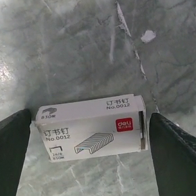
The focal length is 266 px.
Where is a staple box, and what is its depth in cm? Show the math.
Position in the image: (90, 126)
Endpoints: (42, 135), (145, 121)
Apparent size = sqrt((145 - 42)^2 + (135 - 121)^2) = 104 px
Actual size ≈ 5.5 cm
Distance from the camera = focal length * actual size / apparent size = 266 * 5.5 / 104 = 14.1 cm
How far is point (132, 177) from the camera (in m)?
0.182
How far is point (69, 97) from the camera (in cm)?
14.8
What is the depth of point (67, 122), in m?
0.134
